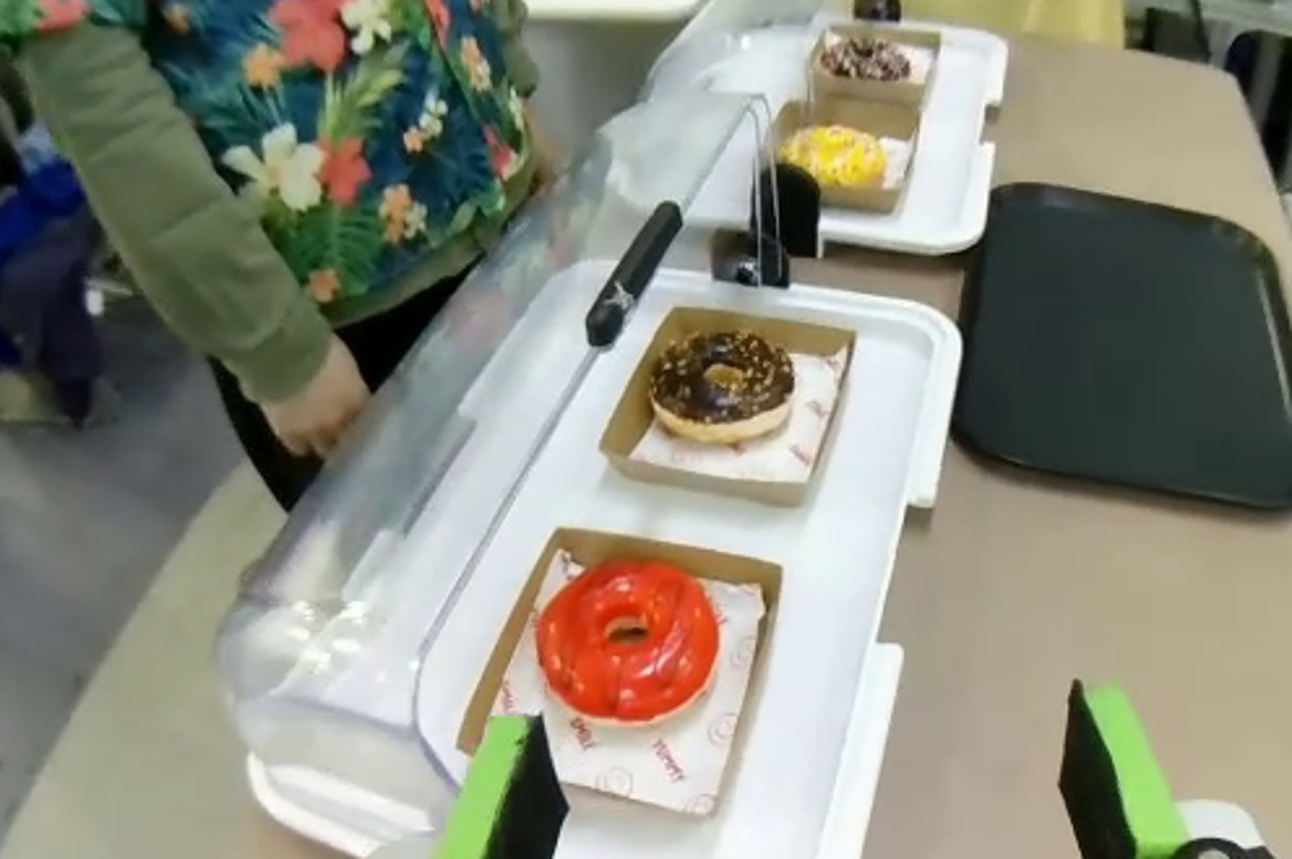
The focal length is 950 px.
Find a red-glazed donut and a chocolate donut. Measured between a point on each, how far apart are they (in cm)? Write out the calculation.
Red-glazed donut: at (629, 633), depth ≈ 48.3 cm
Chocolate donut: at (722, 386), depth ≈ 59.0 cm
Difference across the image ≈ 14.2 cm
Depth difference = 59.0 - 48.3 = 10.7 cm
Straight-line distance = sqrt(difference across the image^2 + depth difference^2) = sqrt(14.2^2 + 10.7^2) = 17.8 cm
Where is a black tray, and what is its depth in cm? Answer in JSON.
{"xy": [1129, 339], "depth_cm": 65.5}
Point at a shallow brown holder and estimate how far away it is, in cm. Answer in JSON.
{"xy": [803, 339], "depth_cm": 63.8}
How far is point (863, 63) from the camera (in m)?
0.917
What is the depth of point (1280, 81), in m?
1.951
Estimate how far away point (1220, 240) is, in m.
0.739
